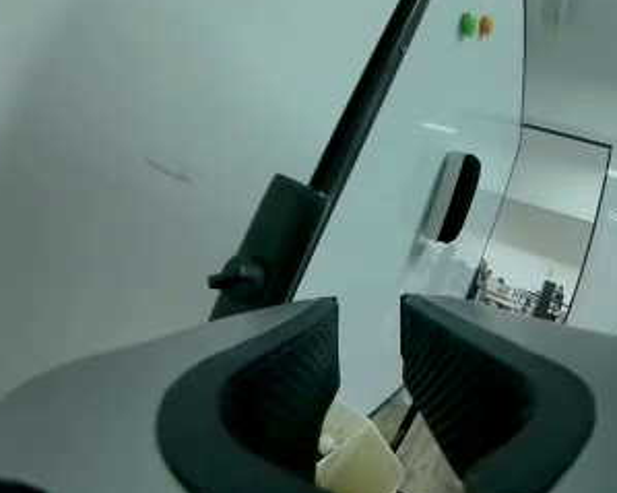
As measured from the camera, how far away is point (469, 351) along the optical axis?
7.9 centimetres

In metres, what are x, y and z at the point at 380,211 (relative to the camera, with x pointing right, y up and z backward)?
(0.056, 0.026, -0.238)

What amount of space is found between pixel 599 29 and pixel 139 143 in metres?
3.024

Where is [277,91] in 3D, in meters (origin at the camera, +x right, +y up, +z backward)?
(-0.085, 0.367, -0.692)

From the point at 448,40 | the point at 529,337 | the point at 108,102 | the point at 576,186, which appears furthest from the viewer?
the point at 576,186

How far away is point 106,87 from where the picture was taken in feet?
1.501

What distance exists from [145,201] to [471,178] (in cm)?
58.6

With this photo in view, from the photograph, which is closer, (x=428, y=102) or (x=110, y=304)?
(x=428, y=102)

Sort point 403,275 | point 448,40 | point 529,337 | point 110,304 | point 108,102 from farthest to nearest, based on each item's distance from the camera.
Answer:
point 110,304, point 108,102, point 403,275, point 448,40, point 529,337

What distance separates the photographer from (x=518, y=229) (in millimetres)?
2025

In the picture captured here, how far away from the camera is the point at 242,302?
15.8cm

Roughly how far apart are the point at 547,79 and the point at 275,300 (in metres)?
2.599

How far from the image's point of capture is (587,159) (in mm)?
1567

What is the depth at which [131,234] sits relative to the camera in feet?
1.996

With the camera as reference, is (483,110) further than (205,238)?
No

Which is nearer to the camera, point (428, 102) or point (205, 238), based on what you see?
point (428, 102)

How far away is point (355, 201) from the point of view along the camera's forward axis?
0.200m

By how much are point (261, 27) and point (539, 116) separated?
2118 mm

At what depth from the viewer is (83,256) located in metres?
0.556

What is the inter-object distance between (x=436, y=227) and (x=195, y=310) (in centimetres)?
66.0

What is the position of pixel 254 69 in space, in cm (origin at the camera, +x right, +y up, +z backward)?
(-13.4, 38.8, -62.2)

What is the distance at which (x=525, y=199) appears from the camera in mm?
1856

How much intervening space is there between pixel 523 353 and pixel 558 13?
285.0 cm
